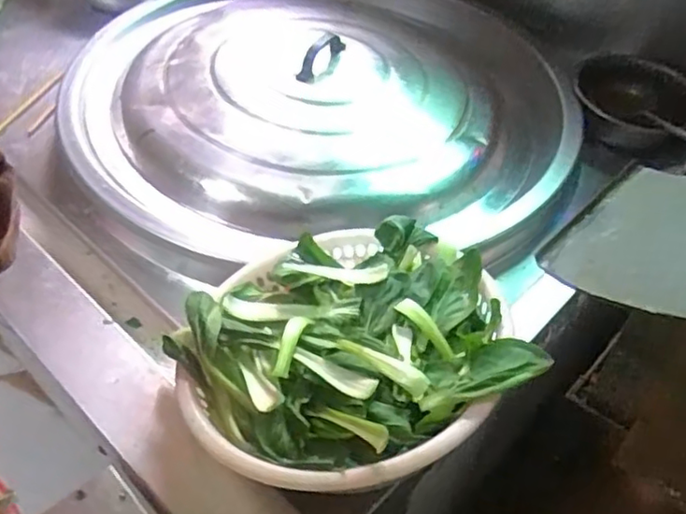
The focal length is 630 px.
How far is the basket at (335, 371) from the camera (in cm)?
59.7
